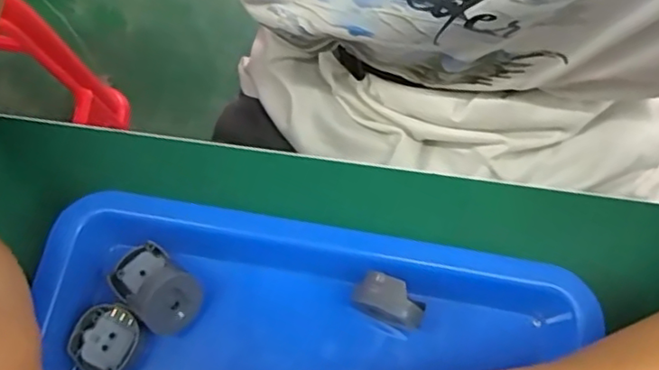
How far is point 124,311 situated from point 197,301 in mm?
30

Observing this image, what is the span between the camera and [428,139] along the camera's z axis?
0.392 m

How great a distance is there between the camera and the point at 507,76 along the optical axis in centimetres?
32.8

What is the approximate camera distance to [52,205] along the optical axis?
27.6 cm

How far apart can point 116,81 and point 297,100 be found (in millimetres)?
775

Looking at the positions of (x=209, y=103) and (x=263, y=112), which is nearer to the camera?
(x=263, y=112)

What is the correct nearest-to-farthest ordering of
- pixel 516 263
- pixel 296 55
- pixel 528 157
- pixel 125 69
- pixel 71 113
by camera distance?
pixel 516 263
pixel 528 157
pixel 296 55
pixel 71 113
pixel 125 69

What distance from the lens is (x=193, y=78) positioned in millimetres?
1108

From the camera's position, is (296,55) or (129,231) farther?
(296,55)

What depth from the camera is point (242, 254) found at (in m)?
0.255

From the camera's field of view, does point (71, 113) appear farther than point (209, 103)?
No

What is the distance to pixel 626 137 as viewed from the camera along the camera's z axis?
361 mm

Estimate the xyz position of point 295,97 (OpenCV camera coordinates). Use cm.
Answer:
(-2.3, -5.9, 40.2)

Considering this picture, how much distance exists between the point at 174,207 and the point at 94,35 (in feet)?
3.100

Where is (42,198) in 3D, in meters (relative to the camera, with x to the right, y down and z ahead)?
(-0.132, 0.006, 0.275)

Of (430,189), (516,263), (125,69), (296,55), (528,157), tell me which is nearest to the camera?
(516,263)

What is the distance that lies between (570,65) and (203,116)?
0.856 m

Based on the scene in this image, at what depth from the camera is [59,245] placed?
0.239m

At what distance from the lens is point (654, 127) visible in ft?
1.176

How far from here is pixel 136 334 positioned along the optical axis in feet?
0.789

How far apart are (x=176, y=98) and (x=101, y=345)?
90.1 cm

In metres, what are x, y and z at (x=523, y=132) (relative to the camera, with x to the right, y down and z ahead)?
(0.121, -0.033, 0.374)

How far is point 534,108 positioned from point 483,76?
0.144 feet
